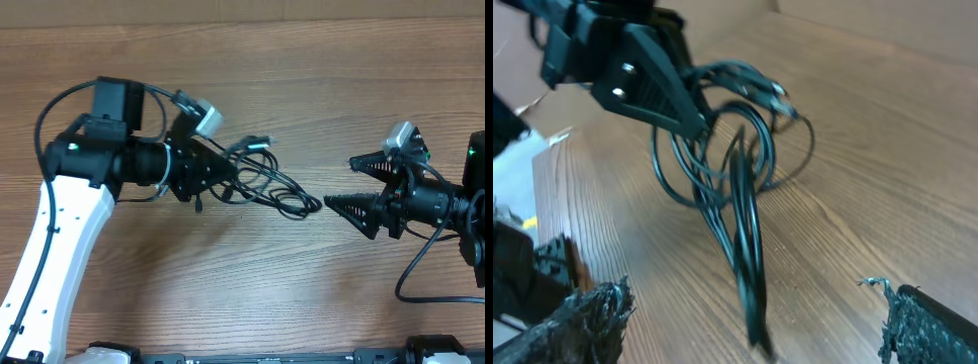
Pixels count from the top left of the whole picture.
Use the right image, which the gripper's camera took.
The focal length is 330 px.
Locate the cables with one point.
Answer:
(744,219)

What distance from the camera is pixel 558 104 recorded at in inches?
34.43

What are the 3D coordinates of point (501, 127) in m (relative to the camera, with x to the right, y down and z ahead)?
(-2.004, -0.475, 2.975)

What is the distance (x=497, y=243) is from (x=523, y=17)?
580 mm

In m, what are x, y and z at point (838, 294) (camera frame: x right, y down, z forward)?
(0.121, 0.131, 0.372)

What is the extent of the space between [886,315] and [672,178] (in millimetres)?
430

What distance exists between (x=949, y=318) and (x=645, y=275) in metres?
0.481

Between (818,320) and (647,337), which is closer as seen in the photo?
(818,320)

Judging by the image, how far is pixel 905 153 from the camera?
1.529 feet

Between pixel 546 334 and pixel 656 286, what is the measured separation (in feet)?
1.439

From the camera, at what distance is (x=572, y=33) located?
0.205 meters

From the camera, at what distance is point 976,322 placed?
0.303m

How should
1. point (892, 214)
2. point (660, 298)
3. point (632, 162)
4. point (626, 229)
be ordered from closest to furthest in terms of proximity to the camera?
point (892, 214) < point (660, 298) < point (626, 229) < point (632, 162)

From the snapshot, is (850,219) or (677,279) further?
(677,279)

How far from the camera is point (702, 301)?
43.5 cm

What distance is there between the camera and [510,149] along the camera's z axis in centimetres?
305.3

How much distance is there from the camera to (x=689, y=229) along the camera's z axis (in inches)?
20.80

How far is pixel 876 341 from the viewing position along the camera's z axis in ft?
1.074
